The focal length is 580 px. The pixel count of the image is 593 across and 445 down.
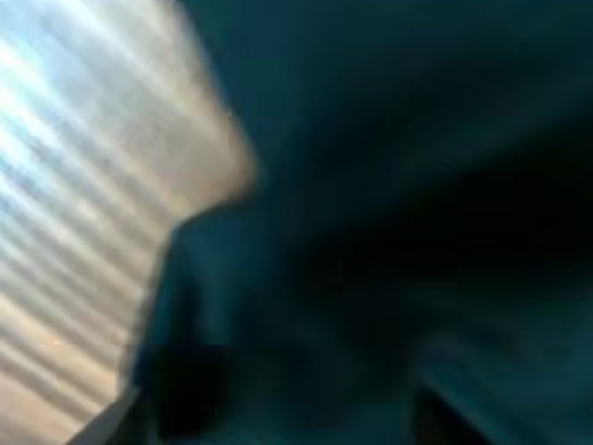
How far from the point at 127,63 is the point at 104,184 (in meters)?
0.025

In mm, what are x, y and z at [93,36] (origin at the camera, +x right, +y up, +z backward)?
(-37, 34, -103)

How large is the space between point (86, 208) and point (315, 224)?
0.156 ft

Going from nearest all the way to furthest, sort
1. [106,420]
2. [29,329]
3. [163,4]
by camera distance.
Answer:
[106,420] → [163,4] → [29,329]

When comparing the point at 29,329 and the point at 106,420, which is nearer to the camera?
the point at 106,420

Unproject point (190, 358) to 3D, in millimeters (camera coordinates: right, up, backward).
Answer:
(-25, -32, -137)

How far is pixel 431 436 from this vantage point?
80 mm

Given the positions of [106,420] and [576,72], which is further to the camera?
[576,72]

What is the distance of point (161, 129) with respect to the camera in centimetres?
11.2

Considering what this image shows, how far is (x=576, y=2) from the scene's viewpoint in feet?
0.347

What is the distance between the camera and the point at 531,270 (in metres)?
0.127

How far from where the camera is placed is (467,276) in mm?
127

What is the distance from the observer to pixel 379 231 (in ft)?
0.405

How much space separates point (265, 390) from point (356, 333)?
27 millimetres

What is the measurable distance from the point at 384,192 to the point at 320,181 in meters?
0.014

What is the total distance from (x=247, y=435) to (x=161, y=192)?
0.226ft

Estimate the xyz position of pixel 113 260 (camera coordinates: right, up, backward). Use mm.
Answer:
(-40, -8, -124)

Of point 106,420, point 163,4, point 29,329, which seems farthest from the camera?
point 29,329

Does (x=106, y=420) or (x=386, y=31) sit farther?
(x=386, y=31)

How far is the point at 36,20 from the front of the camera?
0.101 m

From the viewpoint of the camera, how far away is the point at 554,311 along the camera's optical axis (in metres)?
0.130

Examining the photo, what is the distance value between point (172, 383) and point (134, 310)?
2.2 cm

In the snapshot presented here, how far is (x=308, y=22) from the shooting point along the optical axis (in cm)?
10.5
